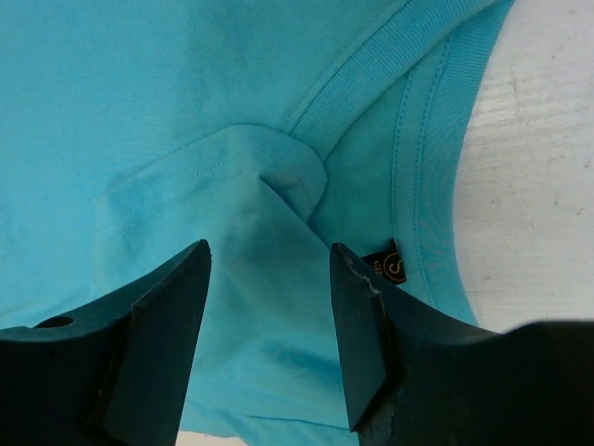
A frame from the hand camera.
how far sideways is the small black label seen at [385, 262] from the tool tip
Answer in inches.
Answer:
1.9 inches right.
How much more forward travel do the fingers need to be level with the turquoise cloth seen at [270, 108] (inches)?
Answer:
Approx. 1.7 inches.
